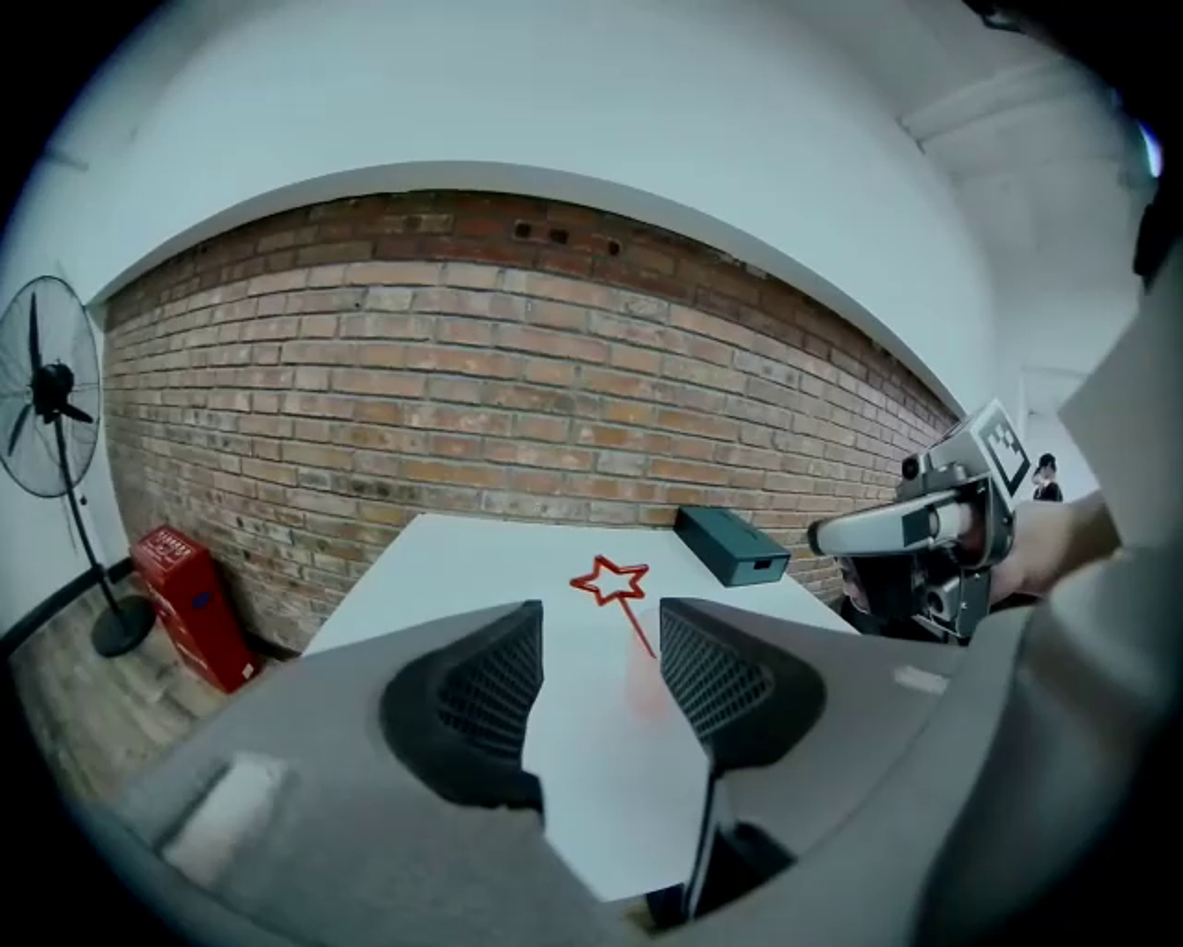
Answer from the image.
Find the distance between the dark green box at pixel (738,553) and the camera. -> 47.5cm
